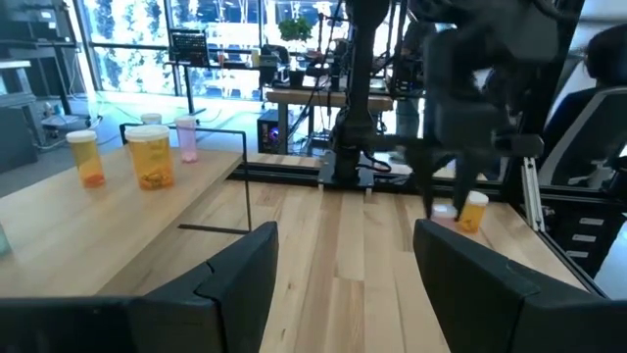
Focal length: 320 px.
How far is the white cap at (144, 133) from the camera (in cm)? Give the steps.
Real span ≈ 4.4 cm
Edge pixels: (126, 136), (168, 130)
Span in the image = √((168 - 126)² + (136 - 130)²) = 42 px
Depth = focal length × real span / span in the image = 320 × 4.4 / 42 = 33.5 cm
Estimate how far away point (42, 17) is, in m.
3.39
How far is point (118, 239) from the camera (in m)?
0.28
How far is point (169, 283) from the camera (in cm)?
6.4
